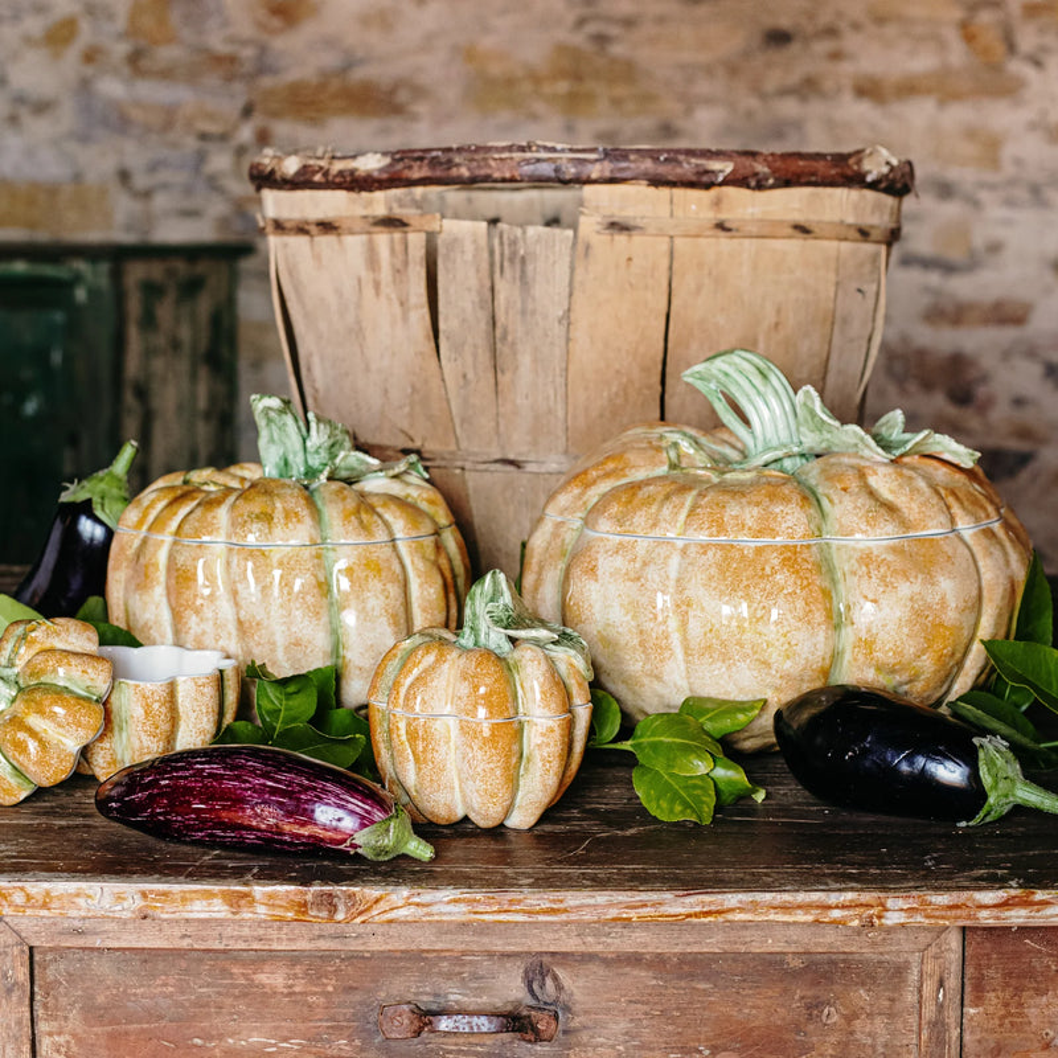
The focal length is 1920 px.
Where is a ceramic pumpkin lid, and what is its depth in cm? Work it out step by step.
Pixel: (791, 472)
Edge pixels: (545, 512), (993, 488)
Size in pixels = √((993 − 545)² + (512 − 488)²) = 449 px
True size ≈ 30.2 cm
Depth = focal length × true size / size in pixels = 1920 × 30.2 / 449 = 129.1 cm
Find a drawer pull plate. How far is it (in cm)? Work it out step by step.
Pixel: (466, 1022)
Edge pixels: (378, 1020), (557, 1025)
Size in pixels = √((557 − 378)² + (1025 − 1020)²) = 179 px
True size ≈ 10.3 cm
Depth = focal length × true size / size in pixels = 1920 × 10.3 / 179 = 110.5 cm
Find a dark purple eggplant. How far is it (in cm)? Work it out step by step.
Pixel: (259, 804)
Edge pixels: (101, 786), (431, 847)
Size in pixels = √((431 − 101)² + (847 − 786)²) = 336 px
True size ≈ 19.7 cm
Depth = focal length × true size / size in pixels = 1920 × 19.7 / 336 = 112.6 cm
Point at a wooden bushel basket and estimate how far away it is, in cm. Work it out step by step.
Pixel: (562, 298)
Edge pixels: (282, 329), (885, 261)
Size in pixels = √((885 − 282)² + (329 − 261)²) = 607 px
True size ≈ 46.8 cm
Depth = focal length × true size / size in pixels = 1920 × 46.8 / 607 = 148.0 cm
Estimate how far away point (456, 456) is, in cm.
153.9
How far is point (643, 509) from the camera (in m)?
1.268
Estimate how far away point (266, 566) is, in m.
1.281
